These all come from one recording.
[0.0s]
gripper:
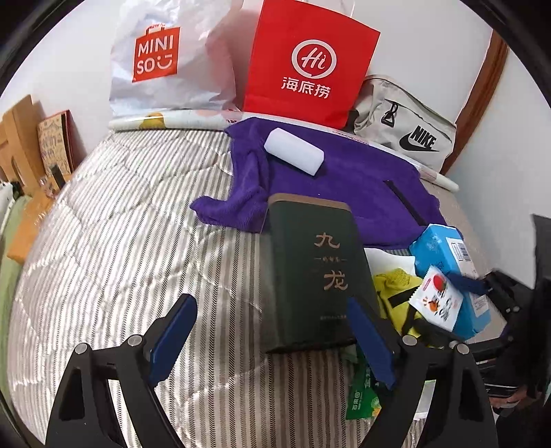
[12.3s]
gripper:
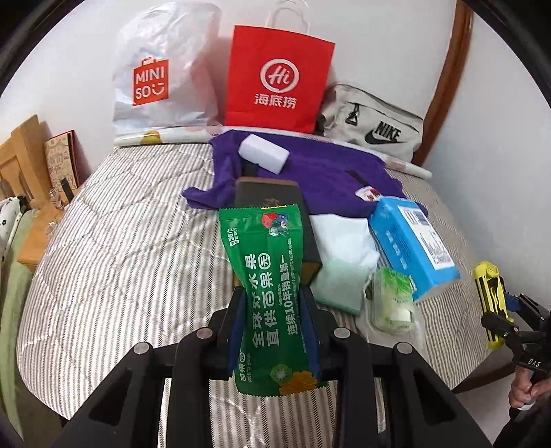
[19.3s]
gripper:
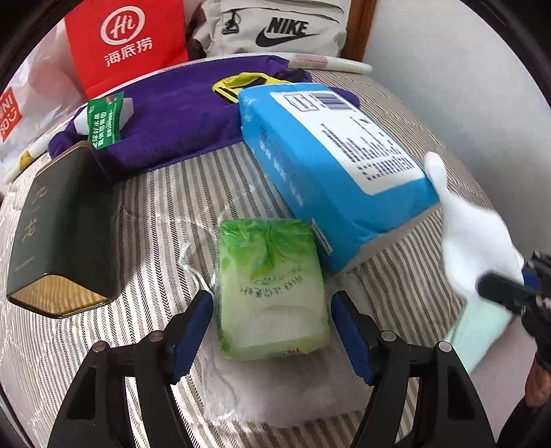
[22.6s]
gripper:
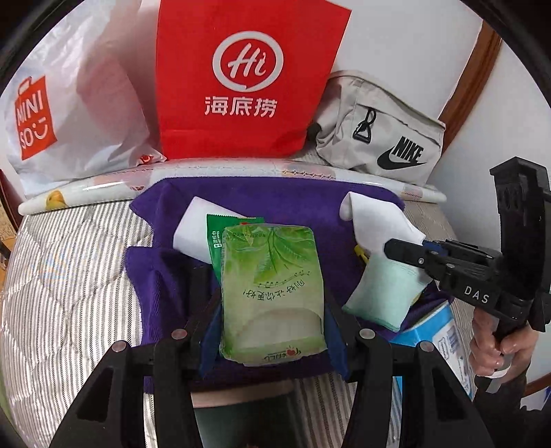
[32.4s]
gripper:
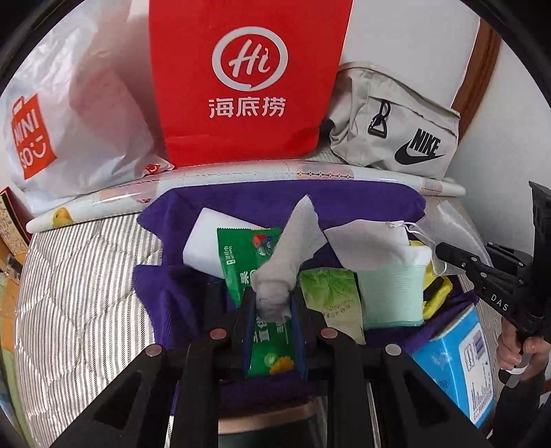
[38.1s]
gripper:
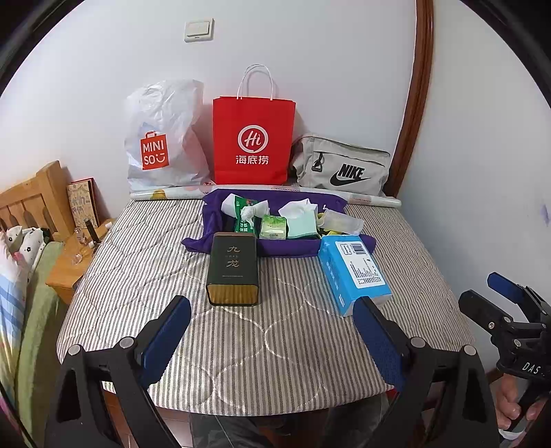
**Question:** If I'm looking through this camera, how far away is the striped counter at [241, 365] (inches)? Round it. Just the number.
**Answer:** 10

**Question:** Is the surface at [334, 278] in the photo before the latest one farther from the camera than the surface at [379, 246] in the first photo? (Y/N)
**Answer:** N

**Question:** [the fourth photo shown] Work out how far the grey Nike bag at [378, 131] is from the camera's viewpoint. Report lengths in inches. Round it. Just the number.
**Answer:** 11

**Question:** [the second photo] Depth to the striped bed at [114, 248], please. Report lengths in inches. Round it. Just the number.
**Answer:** 9

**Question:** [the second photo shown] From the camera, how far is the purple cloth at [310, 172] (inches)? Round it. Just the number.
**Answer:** 15

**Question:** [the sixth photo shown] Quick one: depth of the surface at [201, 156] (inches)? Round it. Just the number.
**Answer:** 22

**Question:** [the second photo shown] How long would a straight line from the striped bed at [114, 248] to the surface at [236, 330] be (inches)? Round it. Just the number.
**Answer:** 9

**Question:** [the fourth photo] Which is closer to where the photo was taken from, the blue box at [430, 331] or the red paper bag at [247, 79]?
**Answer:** blue box

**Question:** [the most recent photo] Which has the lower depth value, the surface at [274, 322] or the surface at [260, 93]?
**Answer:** surface at [274, 322]

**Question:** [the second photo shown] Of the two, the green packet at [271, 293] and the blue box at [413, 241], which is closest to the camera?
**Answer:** green packet

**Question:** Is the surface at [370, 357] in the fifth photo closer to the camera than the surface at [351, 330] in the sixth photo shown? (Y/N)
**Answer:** Y

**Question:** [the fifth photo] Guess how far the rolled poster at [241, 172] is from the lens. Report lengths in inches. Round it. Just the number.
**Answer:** 9

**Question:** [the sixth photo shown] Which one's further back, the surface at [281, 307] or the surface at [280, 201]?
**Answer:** surface at [280, 201]

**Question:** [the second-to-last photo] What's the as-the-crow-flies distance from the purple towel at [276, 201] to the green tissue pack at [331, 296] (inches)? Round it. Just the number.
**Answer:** 5

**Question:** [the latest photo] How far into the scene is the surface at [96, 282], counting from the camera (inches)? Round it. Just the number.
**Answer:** 13

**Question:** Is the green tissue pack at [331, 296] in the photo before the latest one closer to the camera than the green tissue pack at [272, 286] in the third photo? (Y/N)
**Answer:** N

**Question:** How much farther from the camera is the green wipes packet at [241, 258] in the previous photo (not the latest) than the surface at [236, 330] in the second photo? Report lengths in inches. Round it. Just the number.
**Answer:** 3

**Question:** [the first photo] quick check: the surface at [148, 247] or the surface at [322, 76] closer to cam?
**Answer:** surface at [148, 247]

